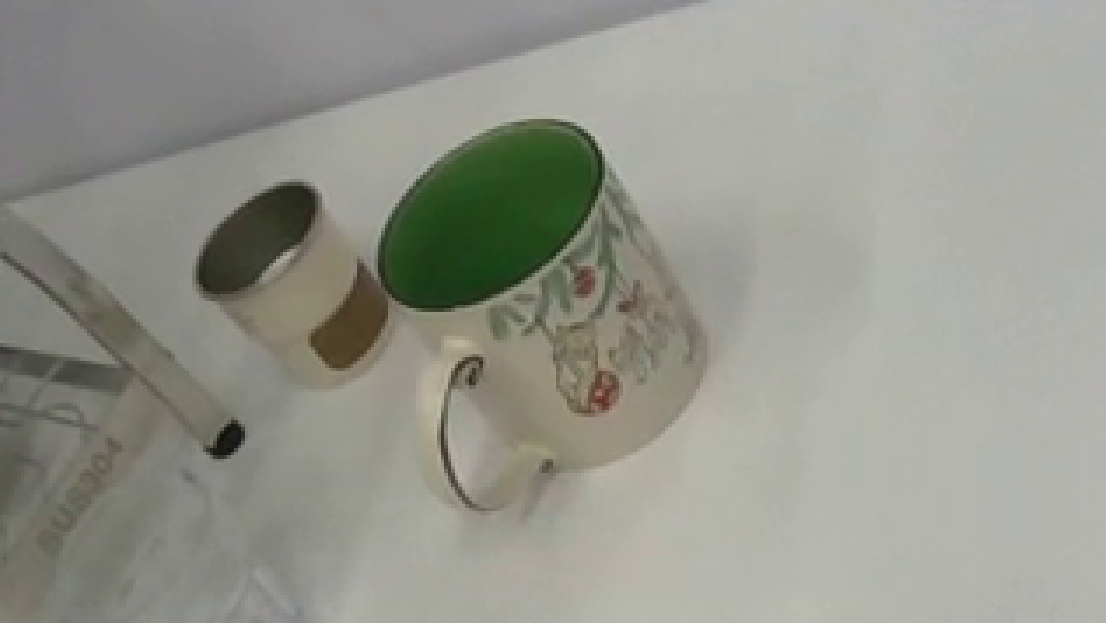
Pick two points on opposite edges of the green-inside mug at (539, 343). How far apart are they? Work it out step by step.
Physical size ≈ 14.4 cm
Opposite edges: (458, 149), (591, 465)
Size in pixels = √((591 - 458)² + (465 - 149)²) = 343 px
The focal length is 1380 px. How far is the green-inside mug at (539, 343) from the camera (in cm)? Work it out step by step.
Distance = focal length · physical size / size in pixels = 1380 · 14.4 / 343 = 57.9 cm
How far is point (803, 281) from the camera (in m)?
0.580
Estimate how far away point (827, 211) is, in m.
0.596
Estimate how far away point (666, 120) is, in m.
0.692
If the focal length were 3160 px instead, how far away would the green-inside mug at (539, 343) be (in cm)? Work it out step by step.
Distance = focal length · physical size / size in pixels = 3160 · 14.4 / 343 = 132.7 cm
